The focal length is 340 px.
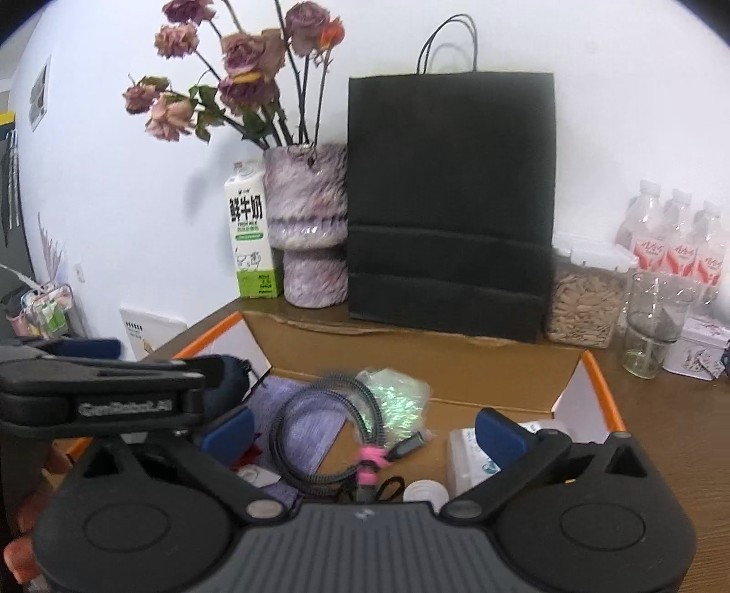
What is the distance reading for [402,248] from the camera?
415 millimetres

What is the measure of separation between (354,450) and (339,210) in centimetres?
32.6

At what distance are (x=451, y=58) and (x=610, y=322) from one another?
1.397 feet

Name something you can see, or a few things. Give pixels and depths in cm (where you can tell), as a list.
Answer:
- brown desk (675,410)
- braided cable (329,438)
- milk carton (251,237): 51.8 cm

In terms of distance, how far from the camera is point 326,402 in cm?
30.2

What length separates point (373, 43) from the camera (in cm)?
38.6

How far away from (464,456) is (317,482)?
101 mm

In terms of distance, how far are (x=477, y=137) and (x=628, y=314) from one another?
0.28 meters

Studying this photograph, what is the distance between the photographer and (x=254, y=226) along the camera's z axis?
50.9 centimetres

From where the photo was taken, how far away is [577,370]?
24.3cm

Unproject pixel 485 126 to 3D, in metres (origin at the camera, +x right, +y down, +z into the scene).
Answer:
(0.132, -0.225, 0.310)

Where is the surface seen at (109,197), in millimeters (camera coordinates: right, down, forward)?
(-815, -420, 788)

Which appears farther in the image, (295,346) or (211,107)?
(211,107)

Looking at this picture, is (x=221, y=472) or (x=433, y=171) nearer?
(x=221, y=472)

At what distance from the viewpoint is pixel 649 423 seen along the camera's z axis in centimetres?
24.2

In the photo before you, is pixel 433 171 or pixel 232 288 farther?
pixel 232 288

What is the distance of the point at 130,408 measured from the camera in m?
0.09

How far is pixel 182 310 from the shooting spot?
0.85 meters
